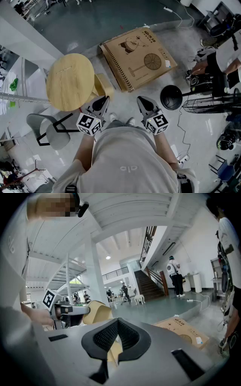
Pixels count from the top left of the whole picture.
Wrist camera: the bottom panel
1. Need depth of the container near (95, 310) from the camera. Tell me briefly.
Depth: 20 centimetres.
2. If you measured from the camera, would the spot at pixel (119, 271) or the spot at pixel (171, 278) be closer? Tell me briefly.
It's the spot at pixel (171, 278).
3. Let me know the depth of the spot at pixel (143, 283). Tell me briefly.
Roughly 412 centimetres.
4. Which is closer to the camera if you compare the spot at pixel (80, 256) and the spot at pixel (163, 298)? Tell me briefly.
I'd say the spot at pixel (163, 298).
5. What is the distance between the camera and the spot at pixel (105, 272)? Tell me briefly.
The depth is 689 centimetres.
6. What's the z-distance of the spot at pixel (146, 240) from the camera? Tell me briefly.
296 centimetres, roughly.
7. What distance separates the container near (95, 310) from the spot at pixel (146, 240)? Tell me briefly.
~475 centimetres
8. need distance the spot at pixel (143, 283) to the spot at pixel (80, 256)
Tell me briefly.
The distance is about 577 centimetres.
